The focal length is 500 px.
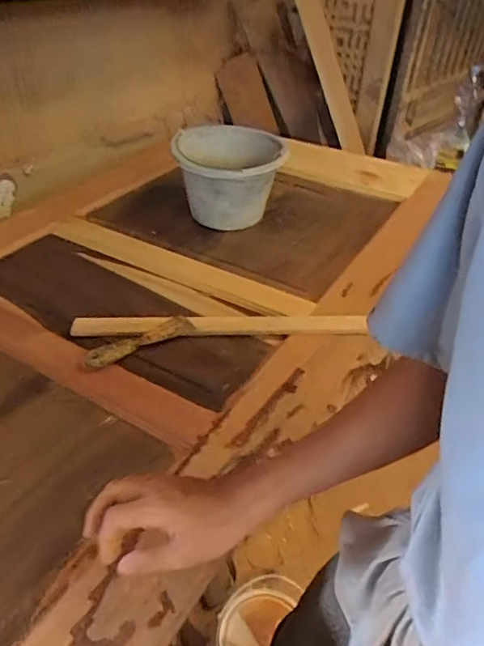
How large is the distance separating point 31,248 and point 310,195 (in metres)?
0.673

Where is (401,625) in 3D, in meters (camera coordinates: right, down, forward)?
(0.127, 0.241, 0.396)

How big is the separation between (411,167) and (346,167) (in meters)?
0.212

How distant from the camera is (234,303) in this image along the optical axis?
2.932 feet

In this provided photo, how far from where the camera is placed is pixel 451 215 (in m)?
0.344

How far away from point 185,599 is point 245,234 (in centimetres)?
78.5

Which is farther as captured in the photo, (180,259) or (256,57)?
(256,57)

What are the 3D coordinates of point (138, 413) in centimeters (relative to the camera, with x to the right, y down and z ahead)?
(-14.3, 12.5, 68.9)

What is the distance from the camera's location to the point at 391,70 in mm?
1982

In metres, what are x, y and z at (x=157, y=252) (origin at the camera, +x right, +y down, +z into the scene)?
(-0.175, -0.147, 1.030)

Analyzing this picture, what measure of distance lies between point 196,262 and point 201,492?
2.089ft

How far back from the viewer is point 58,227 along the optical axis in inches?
43.10

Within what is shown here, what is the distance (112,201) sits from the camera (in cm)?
121.0

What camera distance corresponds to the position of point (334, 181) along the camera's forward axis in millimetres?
1378

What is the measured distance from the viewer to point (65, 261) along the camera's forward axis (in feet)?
3.487

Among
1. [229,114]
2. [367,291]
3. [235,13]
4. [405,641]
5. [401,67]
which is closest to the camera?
[405,641]

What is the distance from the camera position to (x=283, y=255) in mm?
1017

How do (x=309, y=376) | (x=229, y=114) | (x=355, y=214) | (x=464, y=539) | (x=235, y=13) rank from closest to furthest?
(x=464, y=539) < (x=309, y=376) < (x=355, y=214) < (x=235, y=13) < (x=229, y=114)

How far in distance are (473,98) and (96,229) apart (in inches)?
59.64

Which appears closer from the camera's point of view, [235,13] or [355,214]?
[355,214]

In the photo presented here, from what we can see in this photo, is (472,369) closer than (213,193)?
Yes

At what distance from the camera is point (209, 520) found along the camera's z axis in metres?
0.420

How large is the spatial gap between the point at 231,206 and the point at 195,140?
167 mm
